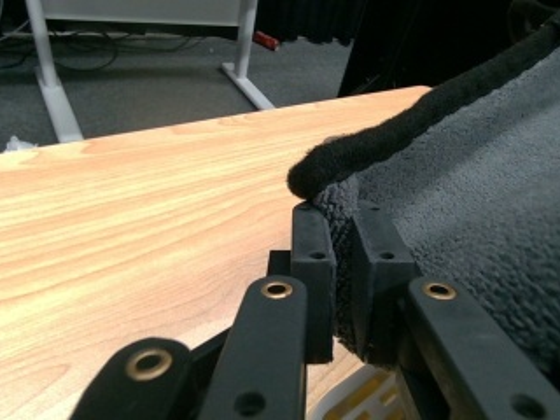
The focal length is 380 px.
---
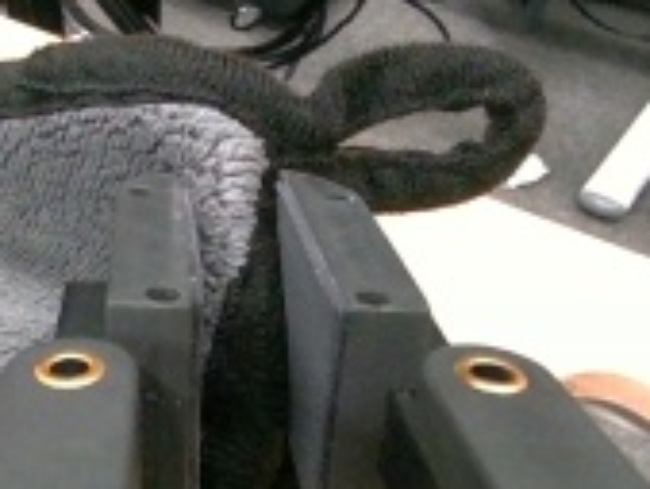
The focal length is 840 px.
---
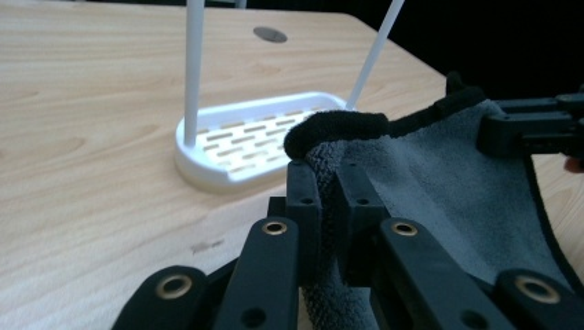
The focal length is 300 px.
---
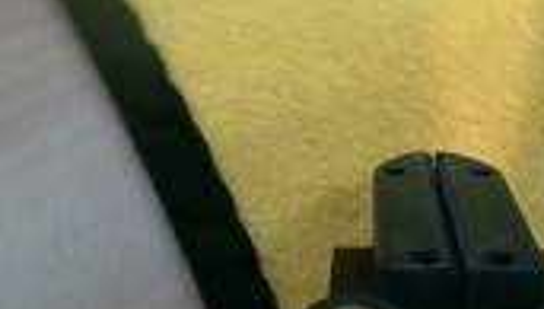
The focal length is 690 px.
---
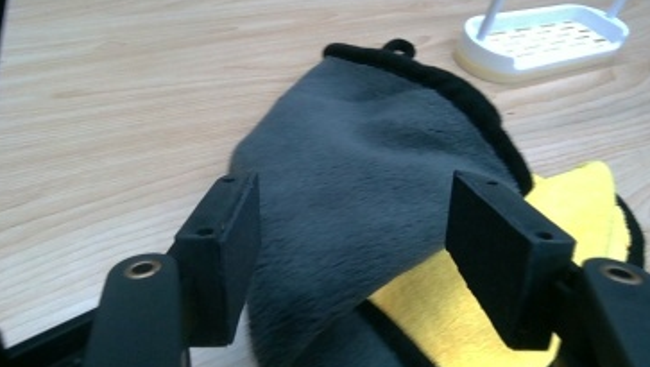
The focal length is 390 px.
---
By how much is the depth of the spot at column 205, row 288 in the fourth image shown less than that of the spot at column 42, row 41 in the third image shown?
16.6 centimeters
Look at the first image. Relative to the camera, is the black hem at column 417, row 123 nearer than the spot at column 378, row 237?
no
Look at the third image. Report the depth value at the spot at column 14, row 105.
roughly 21.5 centimeters
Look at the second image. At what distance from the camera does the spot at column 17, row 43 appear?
roughly 44.6 centimeters
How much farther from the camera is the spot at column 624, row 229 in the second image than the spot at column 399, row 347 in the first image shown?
123.4 centimeters
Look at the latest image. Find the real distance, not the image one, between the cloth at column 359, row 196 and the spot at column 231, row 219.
roughly 7.9 centimeters
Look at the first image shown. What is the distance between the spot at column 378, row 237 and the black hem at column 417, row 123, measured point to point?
roughly 5.6 centimeters
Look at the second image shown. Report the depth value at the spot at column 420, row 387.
roughly 7.3 centimeters
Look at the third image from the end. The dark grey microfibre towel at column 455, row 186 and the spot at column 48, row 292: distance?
roughly 21.5 centimeters
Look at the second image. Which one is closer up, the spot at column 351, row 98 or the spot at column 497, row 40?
the spot at column 351, row 98
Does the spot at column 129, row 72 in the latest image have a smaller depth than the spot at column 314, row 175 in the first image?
no
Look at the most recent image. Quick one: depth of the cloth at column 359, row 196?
roughly 15.0 centimeters
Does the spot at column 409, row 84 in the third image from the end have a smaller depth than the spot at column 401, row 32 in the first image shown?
yes
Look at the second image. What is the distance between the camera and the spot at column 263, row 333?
roughly 9.5 centimeters
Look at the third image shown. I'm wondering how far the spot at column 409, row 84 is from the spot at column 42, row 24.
roughly 44.0 centimeters
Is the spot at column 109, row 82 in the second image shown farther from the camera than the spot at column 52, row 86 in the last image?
no
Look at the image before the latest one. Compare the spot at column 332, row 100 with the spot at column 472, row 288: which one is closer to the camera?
the spot at column 472, row 288
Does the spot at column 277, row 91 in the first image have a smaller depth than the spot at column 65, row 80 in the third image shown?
no
